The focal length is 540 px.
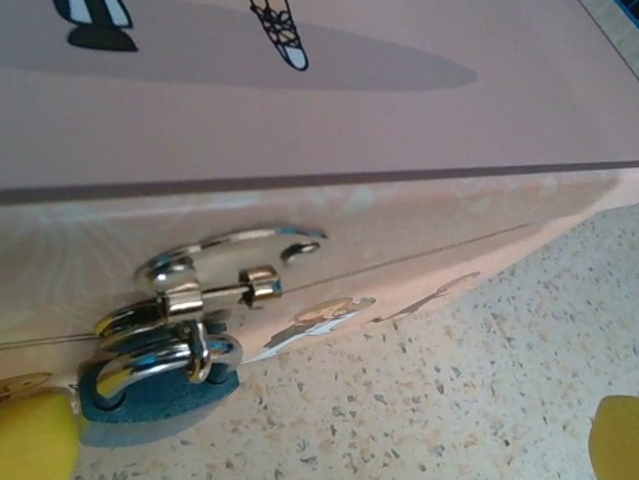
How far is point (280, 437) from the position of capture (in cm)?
13.3

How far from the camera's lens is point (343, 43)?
0.089 meters

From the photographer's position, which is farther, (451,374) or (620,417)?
(451,374)

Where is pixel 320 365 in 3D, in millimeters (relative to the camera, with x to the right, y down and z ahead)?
(0, 34, 148)

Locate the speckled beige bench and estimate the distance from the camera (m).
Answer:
(461, 419), 0.163 m

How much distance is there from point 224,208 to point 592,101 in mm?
90

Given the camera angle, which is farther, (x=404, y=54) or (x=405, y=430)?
(x=405, y=430)

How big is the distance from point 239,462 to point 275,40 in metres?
0.093

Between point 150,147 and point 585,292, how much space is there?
0.720 feet

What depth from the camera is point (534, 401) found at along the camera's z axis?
0.599ft

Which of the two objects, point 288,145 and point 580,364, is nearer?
point 288,145

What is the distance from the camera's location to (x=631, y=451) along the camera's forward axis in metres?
0.082

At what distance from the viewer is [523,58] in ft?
0.368

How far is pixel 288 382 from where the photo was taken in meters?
0.141

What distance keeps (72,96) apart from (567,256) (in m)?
0.228

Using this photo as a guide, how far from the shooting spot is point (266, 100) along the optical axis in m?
0.074

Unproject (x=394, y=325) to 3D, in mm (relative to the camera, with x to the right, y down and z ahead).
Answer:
(23, 27, 168)

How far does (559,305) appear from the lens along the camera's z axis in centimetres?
21.8
